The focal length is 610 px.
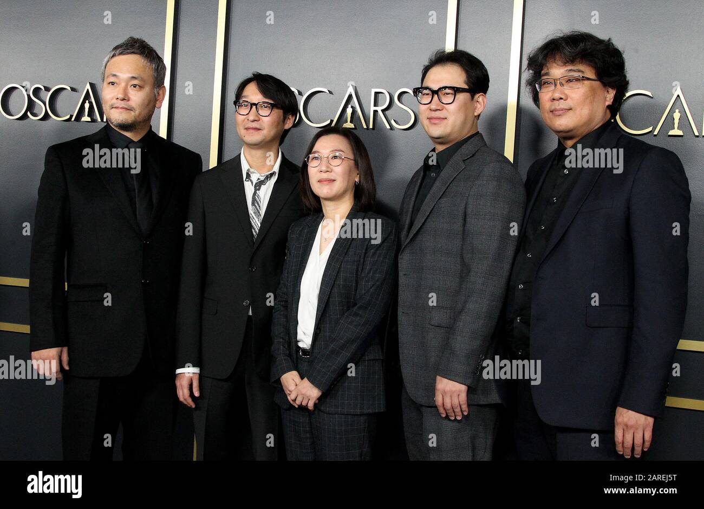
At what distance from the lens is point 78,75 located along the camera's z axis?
3871 mm

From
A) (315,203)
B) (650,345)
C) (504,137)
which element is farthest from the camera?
(504,137)

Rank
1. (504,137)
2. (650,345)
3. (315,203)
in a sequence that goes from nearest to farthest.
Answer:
(650,345) → (315,203) → (504,137)

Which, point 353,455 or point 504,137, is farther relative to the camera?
point 504,137

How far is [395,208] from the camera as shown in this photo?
11.5ft

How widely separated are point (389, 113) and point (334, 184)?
1.02 metres

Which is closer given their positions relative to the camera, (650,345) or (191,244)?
(650,345)

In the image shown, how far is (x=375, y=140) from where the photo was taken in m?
3.53

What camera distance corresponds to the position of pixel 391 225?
266 centimetres

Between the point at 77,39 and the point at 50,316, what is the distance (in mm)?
2026

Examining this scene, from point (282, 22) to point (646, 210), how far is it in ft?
7.90

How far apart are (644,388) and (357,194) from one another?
1392mm

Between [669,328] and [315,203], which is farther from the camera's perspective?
[315,203]

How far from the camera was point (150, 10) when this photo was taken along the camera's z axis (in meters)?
3.78

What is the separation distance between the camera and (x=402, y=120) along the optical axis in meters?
3.48

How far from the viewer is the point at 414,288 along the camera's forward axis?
2.52 m

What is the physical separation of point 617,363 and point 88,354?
226 centimetres

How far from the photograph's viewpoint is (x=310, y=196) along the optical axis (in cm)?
281

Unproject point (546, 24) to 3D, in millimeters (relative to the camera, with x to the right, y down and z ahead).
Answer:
(1048, -1243, 3277)

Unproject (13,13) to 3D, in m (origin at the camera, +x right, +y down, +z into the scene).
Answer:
(-2.19, -1.56, 3.94)

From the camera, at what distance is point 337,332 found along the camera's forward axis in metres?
2.52

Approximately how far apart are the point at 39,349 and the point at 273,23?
2237 mm

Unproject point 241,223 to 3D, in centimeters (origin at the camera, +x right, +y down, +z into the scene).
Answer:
(-52, -15, 284)
